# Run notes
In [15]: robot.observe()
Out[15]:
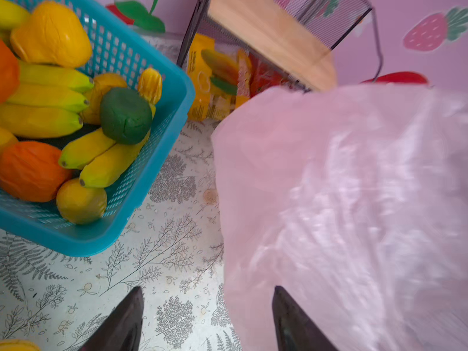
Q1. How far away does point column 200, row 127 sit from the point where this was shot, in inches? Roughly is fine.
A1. ~16 in

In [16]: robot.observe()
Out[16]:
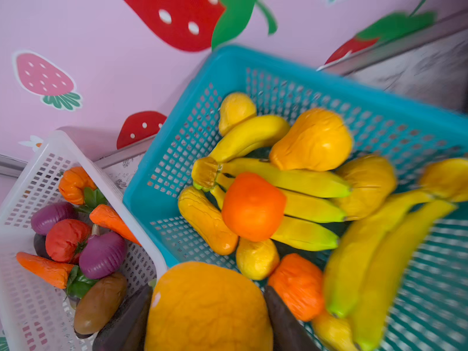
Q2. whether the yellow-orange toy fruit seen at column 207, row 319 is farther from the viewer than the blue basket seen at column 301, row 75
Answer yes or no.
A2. no

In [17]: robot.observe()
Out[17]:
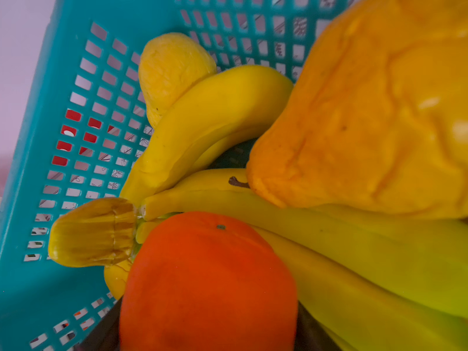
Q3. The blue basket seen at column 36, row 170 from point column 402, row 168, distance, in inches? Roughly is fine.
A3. ~7 in

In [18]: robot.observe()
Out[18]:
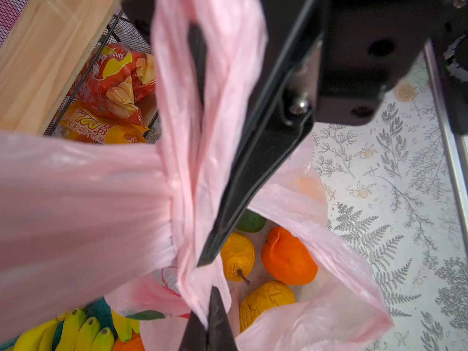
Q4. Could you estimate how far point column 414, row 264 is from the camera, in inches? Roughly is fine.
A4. ~12 in

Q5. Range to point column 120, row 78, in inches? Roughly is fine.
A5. ~11 in

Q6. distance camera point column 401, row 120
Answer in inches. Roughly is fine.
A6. ~13 in

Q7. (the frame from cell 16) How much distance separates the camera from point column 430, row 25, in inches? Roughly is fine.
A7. ~13 in

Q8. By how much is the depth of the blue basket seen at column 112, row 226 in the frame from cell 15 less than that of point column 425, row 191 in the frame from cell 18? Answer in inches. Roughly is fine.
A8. 5 in

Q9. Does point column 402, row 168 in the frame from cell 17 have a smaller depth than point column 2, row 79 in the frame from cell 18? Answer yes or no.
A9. yes

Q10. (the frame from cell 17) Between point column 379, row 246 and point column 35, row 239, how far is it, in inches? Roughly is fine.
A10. ~8 in

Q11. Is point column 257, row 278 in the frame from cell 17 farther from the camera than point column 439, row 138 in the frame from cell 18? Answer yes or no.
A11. no

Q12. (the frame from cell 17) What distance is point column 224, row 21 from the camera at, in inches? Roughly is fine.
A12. ~5 in

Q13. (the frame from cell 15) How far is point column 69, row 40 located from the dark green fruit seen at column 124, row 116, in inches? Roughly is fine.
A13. ~4 in

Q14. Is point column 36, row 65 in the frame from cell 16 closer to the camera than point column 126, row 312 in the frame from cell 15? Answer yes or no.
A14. no

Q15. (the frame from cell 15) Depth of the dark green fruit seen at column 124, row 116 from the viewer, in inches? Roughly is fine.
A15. ~9 in

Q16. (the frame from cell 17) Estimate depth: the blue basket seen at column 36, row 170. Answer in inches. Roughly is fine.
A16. ~5 in

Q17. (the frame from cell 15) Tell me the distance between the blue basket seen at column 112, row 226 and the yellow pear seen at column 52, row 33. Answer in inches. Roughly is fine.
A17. ~9 in

